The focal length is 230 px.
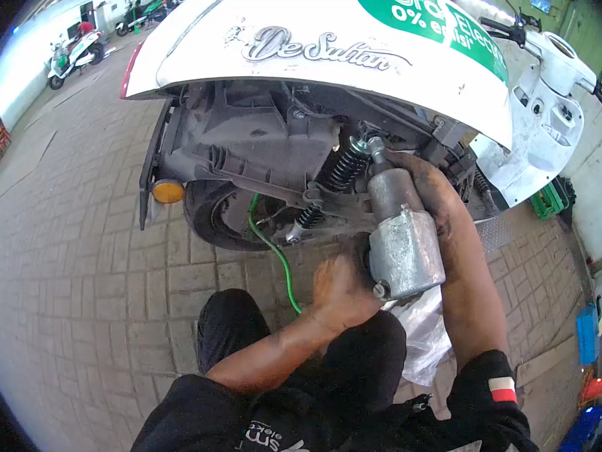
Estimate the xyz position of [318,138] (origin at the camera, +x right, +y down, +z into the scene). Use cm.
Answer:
(2.3, -12.2, 30.9)

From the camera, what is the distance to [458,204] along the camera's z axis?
22.6cm

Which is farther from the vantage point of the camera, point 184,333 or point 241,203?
point 184,333

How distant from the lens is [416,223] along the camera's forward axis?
21.1 centimetres

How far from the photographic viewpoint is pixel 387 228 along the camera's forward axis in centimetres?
23.1

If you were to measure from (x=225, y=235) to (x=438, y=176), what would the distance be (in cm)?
57.5

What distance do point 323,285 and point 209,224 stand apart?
415mm

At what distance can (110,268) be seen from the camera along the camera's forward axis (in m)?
0.761

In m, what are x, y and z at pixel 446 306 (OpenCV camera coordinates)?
(0.209, 0.119, 0.273)

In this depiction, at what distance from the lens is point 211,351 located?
0.488 meters

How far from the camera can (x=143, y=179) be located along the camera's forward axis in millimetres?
292

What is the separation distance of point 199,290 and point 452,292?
2.785ft

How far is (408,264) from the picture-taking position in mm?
206

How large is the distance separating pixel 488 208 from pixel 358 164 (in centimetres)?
75.7

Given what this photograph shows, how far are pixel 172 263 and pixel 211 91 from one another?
0.743m

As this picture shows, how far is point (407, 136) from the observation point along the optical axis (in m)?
0.296

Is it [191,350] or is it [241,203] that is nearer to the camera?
[241,203]

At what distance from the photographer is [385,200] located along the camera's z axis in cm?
24.3

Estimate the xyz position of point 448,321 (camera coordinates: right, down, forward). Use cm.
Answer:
(21.8, 14.3, 27.2)

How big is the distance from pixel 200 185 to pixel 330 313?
37.8 centimetres
